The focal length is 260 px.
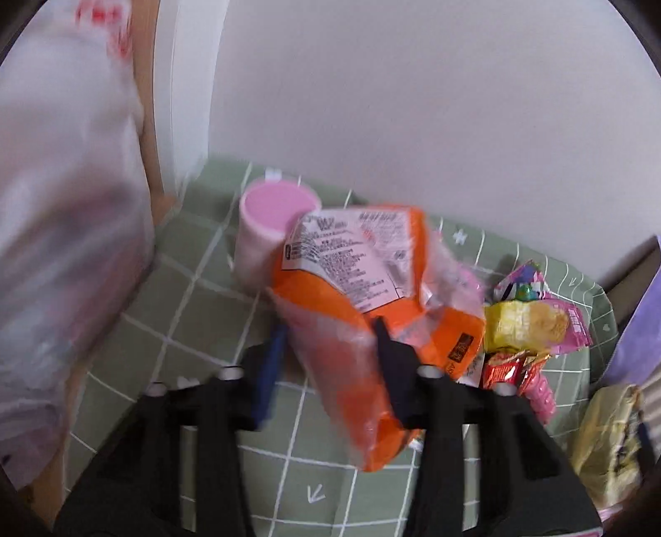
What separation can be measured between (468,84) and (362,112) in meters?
0.082

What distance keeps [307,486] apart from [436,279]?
17.7 centimetres

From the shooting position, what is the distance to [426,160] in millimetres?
182

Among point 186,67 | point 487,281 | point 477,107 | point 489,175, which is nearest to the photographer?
point 186,67

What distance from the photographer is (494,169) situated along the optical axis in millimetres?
171

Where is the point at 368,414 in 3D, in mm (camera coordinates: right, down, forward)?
(16, 61, 94)

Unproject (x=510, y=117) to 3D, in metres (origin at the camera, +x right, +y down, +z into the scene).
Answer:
(0.135, -0.112, 0.131)

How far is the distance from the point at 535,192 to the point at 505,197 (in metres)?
0.033

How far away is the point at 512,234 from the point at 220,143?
0.300 meters

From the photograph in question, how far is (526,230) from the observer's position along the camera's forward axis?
0.209 m

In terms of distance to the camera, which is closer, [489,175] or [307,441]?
[307,441]

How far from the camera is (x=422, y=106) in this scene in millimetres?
147

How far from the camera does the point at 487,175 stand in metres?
0.177

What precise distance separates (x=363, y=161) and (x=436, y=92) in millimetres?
84

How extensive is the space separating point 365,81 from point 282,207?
0.106 metres

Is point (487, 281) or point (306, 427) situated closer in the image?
point (306, 427)

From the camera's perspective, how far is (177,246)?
17.4 cm

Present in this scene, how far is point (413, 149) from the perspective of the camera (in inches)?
7.01

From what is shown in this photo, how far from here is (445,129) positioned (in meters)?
0.157

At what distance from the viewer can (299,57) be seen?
0.131m

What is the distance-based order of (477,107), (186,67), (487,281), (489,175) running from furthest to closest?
(487,281) → (489,175) → (477,107) → (186,67)

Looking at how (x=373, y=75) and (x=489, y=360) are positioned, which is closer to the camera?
(x=373, y=75)

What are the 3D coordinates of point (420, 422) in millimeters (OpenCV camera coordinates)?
(27, 46, 64)
